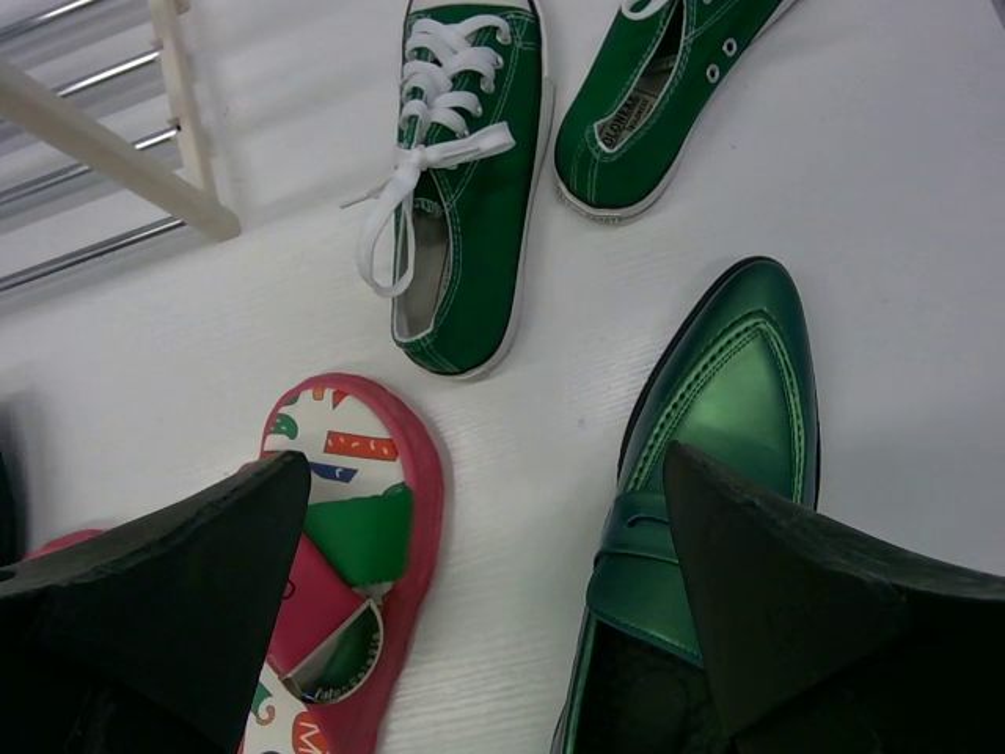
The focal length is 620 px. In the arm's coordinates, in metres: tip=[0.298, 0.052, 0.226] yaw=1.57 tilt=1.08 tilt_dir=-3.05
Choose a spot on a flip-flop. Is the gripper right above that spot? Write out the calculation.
Flip-flop: pixel (365, 564)
Going straight down, the gripper lands at: (559, 485)
Offset right in the image: about -0.090 m
Offset up in the image: about -0.039 m
Image right, in the arm's axes = (cos(yaw), sin(yaw)) = (cos(1.57), sin(1.57)) = (0.001, 1.000)
Image up, in the arm's axes = (-sin(yaw), cos(yaw)) = (-1.000, 0.001)
Move = offset right * image right + offset up * image up = -0.090 * (0.001, 1.000) + (-0.039) * (-1.000, 0.001) = (0.039, -0.090) m
New position = tip + move = (0.298, 0.052) + (0.039, -0.090) = (0.337, -0.038) m
Distance to move = sqrt(0.039^2 + (-0.090)^2) = 0.098 m
Lined up (within 0.02 m)? 0.098 >= 0.02, so no
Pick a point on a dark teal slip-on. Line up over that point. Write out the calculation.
Dark teal slip-on: pixel (730, 391)
Going straight down, the gripper lands at: (559, 485)
Offset right in the image: about 0.085 m
Offset up in the image: about 0.039 m
Image right, in the arm's axes = (cos(yaw), sin(yaw)) = (cos(1.57), sin(1.57)) = (0.001, 1.000)
Image up, in the arm's axes = (-sin(yaw), cos(yaw)) = (-1.000, 0.001)
Move = offset right * image right + offset up * image up = 0.085 * (0.001, 1.000) + 0.039 * (-1.000, 0.001) = (-0.039, 0.085) m
New position = tip + move = (0.298, 0.052) + (-0.039, 0.085) = (0.259, 0.137) m
Distance to move = sqrt((-0.039)^2 + 0.085^2) = 0.094 m
Already lined up (within 0.02 m)? 0.094 >= 0.02, so no
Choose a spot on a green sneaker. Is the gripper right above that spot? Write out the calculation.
Green sneaker: pixel (668, 54)
Going straight down, the gripper lands at: (559, 485)
Offset right in the image: about 0.068 m
Offset up in the image: about 0.221 m
Image right, in the arm's axes = (cos(yaw), sin(yaw)) = (cos(1.57), sin(1.57)) = (0.001, 1.000)
Image up, in the arm's axes = (-sin(yaw), cos(yaw)) = (-1.000, 0.001)
Move = offset right * image right + offset up * image up = 0.068 * (0.001, 1.000) + 0.221 * (-1.000, 0.001) = (-0.221, 0.068) m
New position = tip + move = (0.298, 0.052) + (-0.221, 0.068) = (0.077, 0.120) m
Distance to move = sqrt((-0.221)^2 + 0.068^2) = 0.231 m
Lined up (within 0.02 m)? 0.231 >= 0.02, so no
